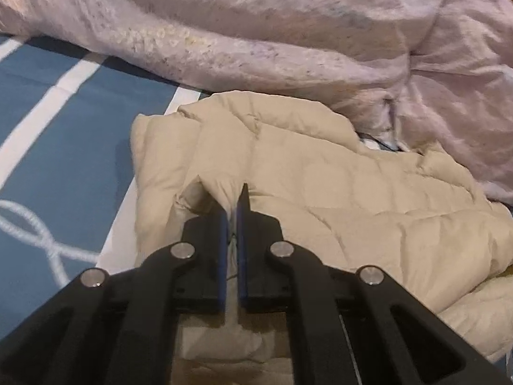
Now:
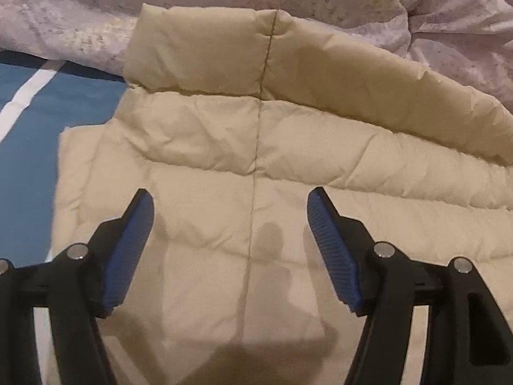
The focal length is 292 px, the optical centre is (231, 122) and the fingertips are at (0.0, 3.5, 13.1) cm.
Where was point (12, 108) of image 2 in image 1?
[58, 93]
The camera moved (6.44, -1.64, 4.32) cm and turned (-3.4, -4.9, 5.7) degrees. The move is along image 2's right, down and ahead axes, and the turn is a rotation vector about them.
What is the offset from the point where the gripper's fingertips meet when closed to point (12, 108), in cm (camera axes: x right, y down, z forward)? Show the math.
Same point in image 1: (58, 93)
Lens distortion: too large to triangulate
Depth ≈ 24.3 cm
Right of the camera ≈ -23.0 cm
Down from the camera ≈ -1.4 cm
From the fingertips = (right, down, depth) − fingertips = (-23.0, -1.4, 24.3) − (0.0, 3.5, 13.1) = (-23.0, -4.9, 11.2) cm
If I closed now, would that point be between the fingertips? no
